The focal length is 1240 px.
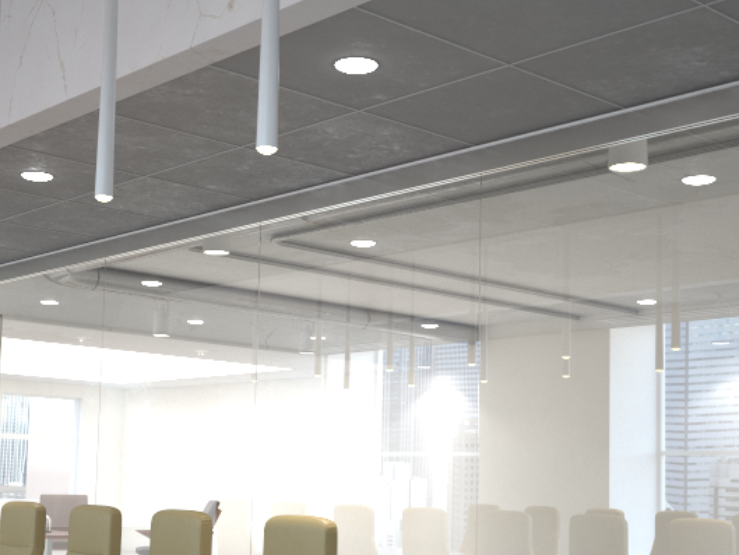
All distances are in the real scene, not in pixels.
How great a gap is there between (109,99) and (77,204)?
4.12 metres

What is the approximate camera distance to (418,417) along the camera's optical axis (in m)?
7.31

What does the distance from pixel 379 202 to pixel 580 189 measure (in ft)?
5.01

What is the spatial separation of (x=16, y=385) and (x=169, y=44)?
5934mm

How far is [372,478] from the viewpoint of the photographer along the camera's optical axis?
7513 millimetres

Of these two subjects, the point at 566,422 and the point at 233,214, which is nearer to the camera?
the point at 566,422

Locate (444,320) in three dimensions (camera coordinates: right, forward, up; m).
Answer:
(0.44, 7.26, -0.26)

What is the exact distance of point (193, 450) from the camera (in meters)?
8.86

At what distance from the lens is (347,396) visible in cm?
777

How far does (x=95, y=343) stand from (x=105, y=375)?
0.32 metres

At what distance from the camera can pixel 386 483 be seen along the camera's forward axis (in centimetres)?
742

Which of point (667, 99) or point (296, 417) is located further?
point (296, 417)

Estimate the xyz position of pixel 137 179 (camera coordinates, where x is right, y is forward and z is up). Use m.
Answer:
(-1.52, 8.09, 0.64)

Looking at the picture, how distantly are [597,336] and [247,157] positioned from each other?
240 cm

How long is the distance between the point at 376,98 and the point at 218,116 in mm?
909

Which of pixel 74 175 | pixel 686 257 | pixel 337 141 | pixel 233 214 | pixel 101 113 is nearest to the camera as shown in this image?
pixel 101 113

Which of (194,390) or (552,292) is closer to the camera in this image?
(552,292)

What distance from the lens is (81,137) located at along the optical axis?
23.4 feet

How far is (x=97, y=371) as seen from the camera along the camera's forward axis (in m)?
9.94

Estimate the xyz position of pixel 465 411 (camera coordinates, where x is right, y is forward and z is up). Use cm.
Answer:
(55, 705, -76)

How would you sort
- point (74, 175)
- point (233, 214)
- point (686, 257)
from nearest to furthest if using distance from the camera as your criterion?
point (686, 257), point (74, 175), point (233, 214)

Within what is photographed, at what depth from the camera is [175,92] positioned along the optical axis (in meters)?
6.32

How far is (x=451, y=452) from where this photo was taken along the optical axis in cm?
708
